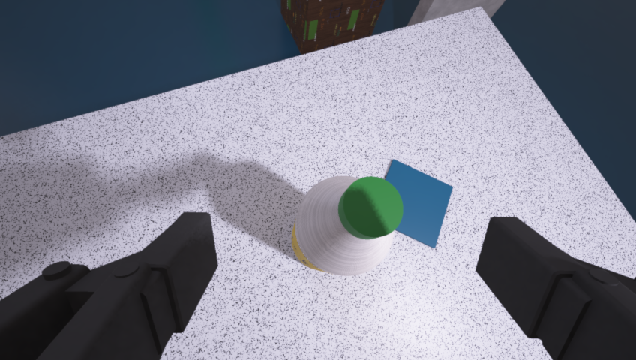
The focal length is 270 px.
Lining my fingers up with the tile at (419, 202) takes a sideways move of 11.9 cm to the right.
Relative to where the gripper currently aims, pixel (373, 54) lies 7.1 cm to the right and 7.7 cm up.
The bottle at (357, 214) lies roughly 4.0 cm from the fingertips.
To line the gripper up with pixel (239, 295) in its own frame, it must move 17.4 cm down.
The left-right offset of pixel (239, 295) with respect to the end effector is 9.7 cm to the left.
